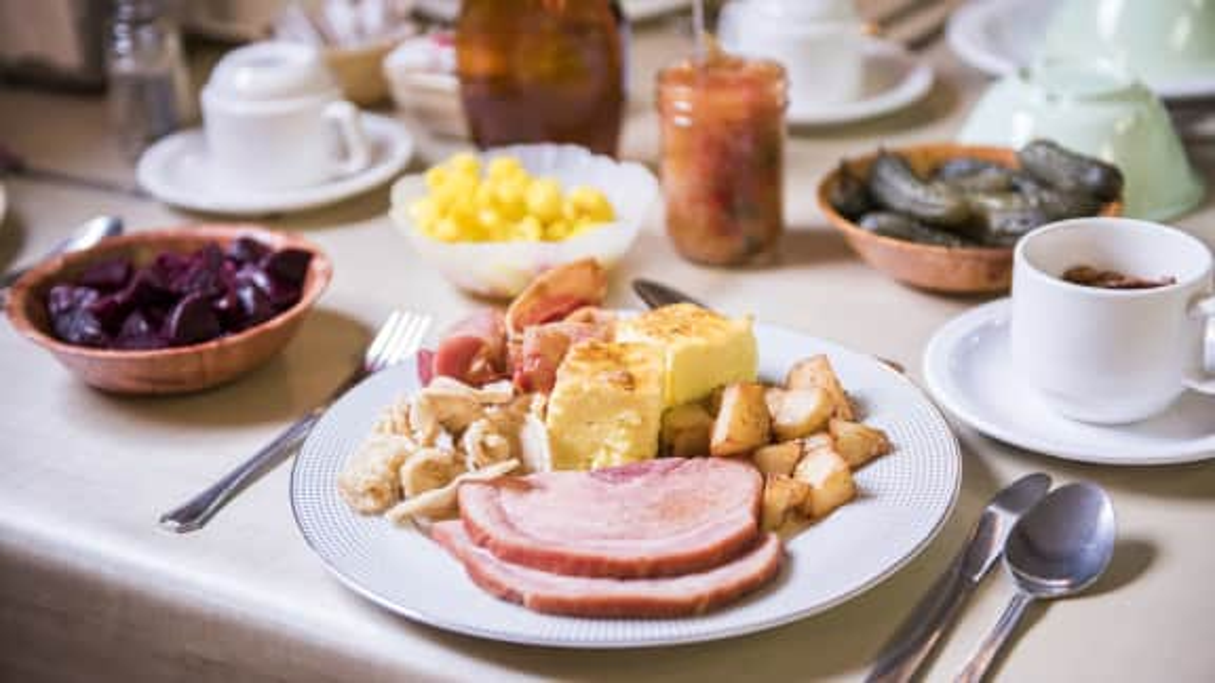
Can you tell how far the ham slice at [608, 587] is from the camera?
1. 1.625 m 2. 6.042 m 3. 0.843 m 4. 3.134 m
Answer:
3
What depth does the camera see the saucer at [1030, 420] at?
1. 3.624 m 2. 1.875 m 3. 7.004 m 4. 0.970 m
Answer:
4
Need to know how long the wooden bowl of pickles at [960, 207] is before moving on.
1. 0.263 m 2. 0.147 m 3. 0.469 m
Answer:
2
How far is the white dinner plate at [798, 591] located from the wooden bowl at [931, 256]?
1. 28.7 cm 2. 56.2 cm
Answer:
1
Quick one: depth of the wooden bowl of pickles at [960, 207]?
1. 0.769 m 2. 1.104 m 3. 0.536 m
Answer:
2
